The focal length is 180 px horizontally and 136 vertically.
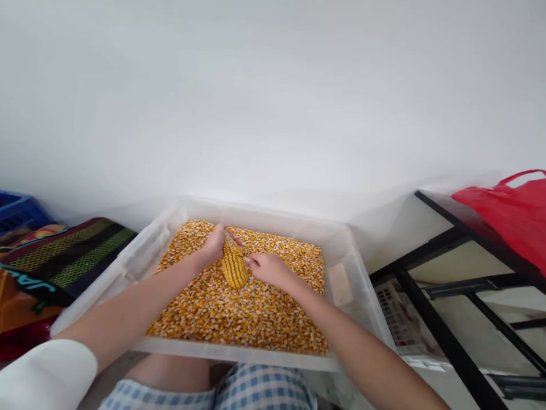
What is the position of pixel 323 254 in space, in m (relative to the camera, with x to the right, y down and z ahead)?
(0.162, 0.214, 0.589)

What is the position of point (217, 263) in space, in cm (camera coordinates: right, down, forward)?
(-15.2, 21.2, 48.1)

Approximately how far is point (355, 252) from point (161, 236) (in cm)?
46.9

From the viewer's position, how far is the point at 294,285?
314mm

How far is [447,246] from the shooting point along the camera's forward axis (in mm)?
416

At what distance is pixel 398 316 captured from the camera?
0.735m

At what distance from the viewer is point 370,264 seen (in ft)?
2.532

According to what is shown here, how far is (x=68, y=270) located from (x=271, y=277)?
506 mm

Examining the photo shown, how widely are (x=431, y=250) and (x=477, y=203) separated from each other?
0.207 meters

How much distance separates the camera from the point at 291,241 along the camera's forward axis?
0.590 m

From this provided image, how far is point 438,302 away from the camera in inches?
31.79

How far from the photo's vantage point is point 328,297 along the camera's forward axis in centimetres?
49.7

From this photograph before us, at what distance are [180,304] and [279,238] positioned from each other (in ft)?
1.077

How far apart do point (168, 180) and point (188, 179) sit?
0.086 metres

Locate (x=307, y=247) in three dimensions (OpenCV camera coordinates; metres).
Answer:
(0.109, 0.184, 0.595)

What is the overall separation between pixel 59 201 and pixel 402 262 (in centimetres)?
127.8

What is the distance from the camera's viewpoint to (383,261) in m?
0.729

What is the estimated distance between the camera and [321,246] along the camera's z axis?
2.039 feet
